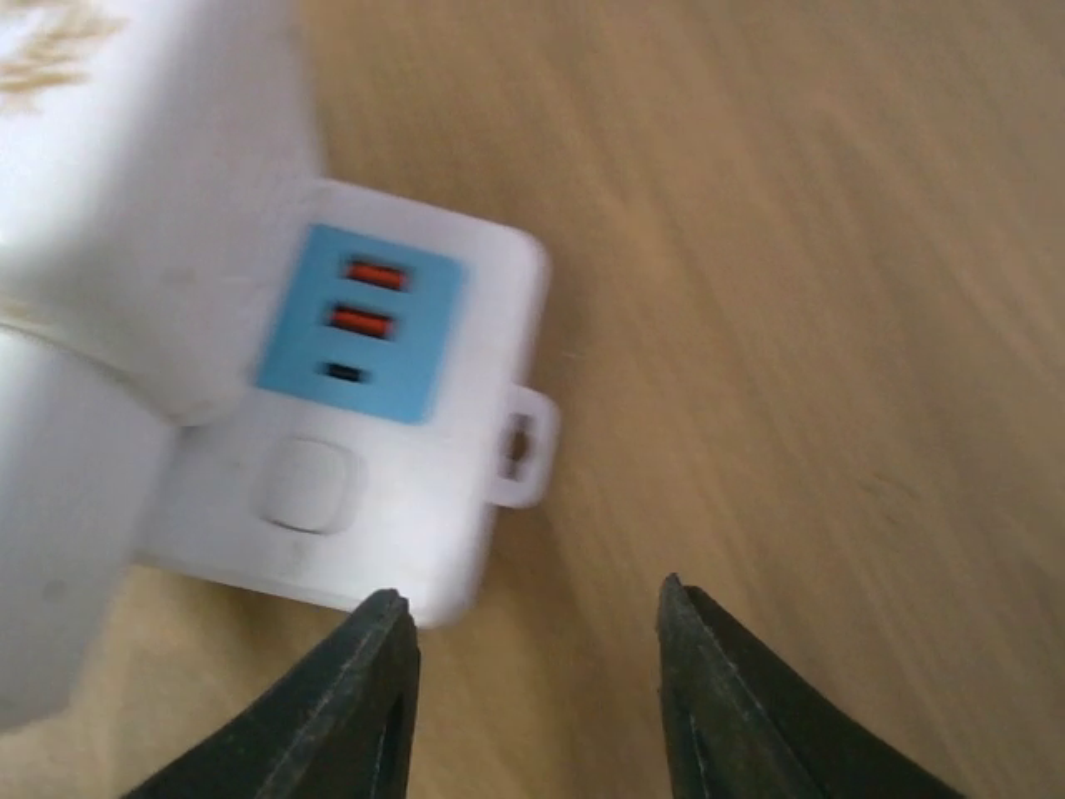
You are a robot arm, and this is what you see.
> Suppose two grippers wait at opposite side edges of the image. Which one, left or right, has the shorter reach to the white charger?
Left.
> Which of the white charger or the plain white button at (305, 483) leaves more empty space between itself and the bottom of the image?
The white charger.
> In OpenGL-style texture coordinates with v = 0 at the bottom of the image, which has the smaller v, the plain white button at (305, 483) or the white charger?
The plain white button.
